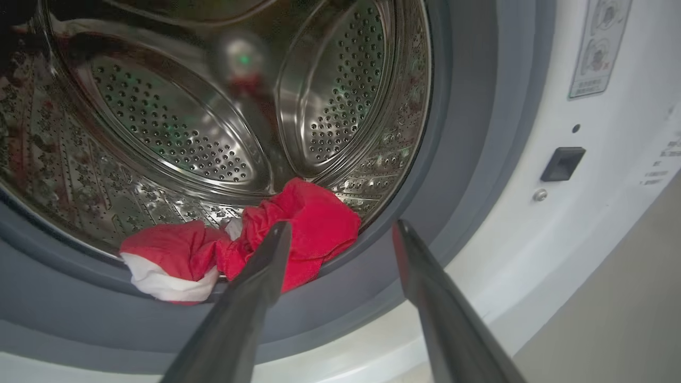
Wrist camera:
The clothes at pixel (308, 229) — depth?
About 22.5 cm.
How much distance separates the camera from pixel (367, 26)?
Depth: 38.1 cm.
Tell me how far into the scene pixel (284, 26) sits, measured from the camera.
Depth: 36.4 cm.
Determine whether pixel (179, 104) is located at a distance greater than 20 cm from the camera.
Yep.
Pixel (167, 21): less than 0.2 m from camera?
Nope.
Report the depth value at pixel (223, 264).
It's about 22.7 cm away.
